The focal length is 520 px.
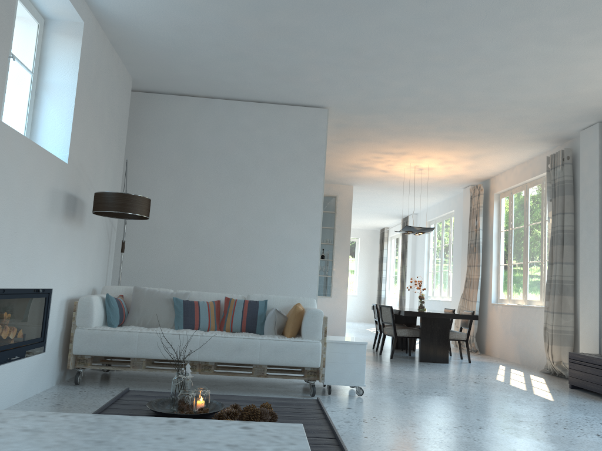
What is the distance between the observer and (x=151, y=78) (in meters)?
6.00

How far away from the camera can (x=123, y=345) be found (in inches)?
173

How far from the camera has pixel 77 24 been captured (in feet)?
14.5

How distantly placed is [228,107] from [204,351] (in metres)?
3.25

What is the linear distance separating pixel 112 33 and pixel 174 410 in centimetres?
371

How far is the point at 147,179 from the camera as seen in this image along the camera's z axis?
6262 mm

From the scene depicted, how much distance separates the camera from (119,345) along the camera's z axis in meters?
4.40

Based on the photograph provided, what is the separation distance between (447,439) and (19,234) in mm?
3176

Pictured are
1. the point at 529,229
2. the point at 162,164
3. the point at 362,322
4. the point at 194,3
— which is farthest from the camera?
the point at 362,322

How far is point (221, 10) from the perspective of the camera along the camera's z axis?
14.5 feet

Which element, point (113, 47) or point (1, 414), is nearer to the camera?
point (1, 414)

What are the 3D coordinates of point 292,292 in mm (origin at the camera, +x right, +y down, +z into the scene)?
(-102, 721, 6251)

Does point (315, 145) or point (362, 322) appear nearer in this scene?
point (315, 145)

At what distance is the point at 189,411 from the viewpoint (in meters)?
2.78

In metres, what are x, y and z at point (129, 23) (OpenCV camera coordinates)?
(-1.56, -1.90, 4.74)

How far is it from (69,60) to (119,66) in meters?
1.15

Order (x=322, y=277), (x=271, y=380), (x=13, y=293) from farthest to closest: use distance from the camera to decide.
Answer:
(x=322, y=277)
(x=271, y=380)
(x=13, y=293)

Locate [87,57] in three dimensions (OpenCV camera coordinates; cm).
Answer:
(-186, -153, 456)

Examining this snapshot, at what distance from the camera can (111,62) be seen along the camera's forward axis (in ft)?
17.1

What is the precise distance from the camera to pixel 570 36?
14.7 ft

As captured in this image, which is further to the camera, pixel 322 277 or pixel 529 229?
pixel 322 277

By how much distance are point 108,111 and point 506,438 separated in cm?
457

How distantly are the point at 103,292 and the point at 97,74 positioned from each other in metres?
2.08
